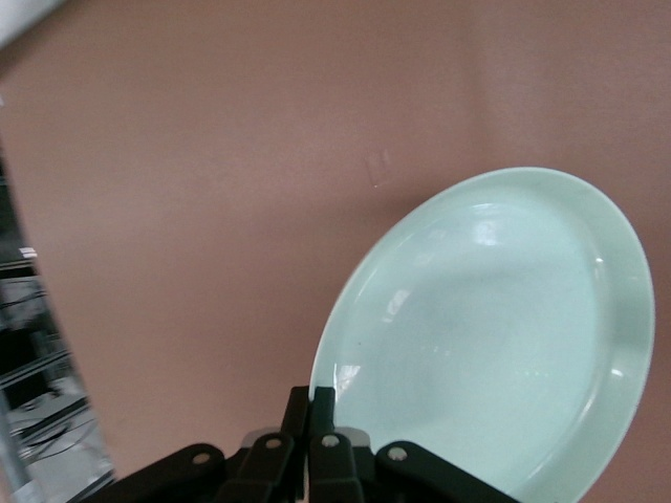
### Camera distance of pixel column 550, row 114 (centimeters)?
29.5

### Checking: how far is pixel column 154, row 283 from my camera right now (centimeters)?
56.9

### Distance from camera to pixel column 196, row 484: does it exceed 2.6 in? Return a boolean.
true

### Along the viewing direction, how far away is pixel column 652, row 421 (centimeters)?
31.8

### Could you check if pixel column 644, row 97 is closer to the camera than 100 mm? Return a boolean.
false

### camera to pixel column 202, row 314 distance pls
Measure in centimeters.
53.8

